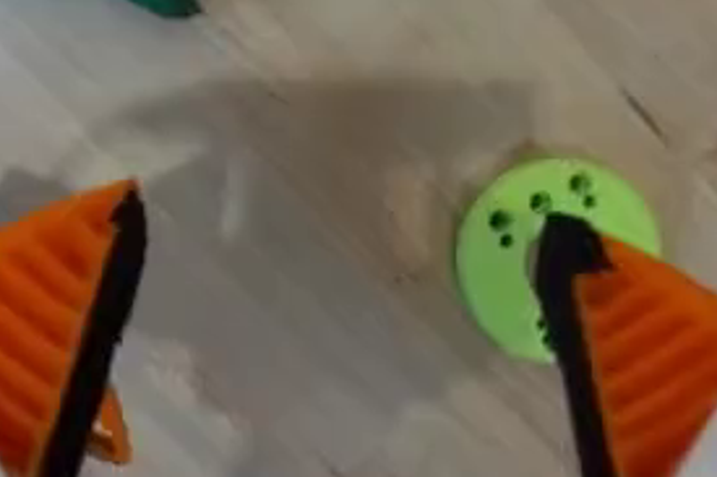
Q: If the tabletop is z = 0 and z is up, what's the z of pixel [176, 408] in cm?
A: 0.0
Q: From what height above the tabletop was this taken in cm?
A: 41.5
